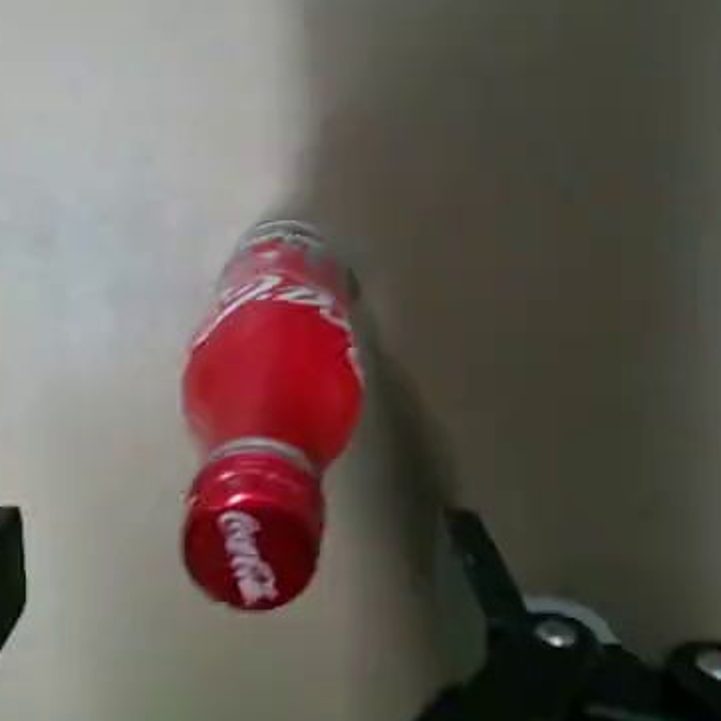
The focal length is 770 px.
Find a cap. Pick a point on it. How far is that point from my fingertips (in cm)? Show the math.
Where the fingertips would meet: pixel (234, 529), depth ≈ 15.6 cm
Cap: pixel (257, 507), depth ≈ 15.1 cm
Ahead = object depth − fingertip depth = 15.1 − 15.6 = -0.5 cm
Right of the fingertips ≈ 0.5 cm
Down from the fingertips ≈ -0.6 cm
Total distance = √(ahead² + right² + down²) = √((-0.5)² + 0.5² + (-0.6)²) = 0.9 cm
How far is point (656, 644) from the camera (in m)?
0.363
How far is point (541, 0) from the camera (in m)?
0.287
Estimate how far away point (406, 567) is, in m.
0.359
